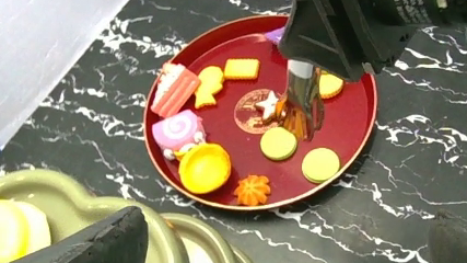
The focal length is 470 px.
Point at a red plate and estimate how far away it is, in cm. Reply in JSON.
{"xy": [235, 39], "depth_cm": 69.6}
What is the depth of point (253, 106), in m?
0.63
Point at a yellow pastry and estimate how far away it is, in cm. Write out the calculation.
Position in the image: (323, 160)
Opposite edges: (302, 165), (339, 165)
Span in pixels = 339 − 302 = 37 px
Actual span ≈ 4.5 cm
Depth = focal length × actual span ÷ span in pixels = 470 × 4.5 ÷ 37 = 57.2 cm
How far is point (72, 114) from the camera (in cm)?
67.4
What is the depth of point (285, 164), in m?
0.58
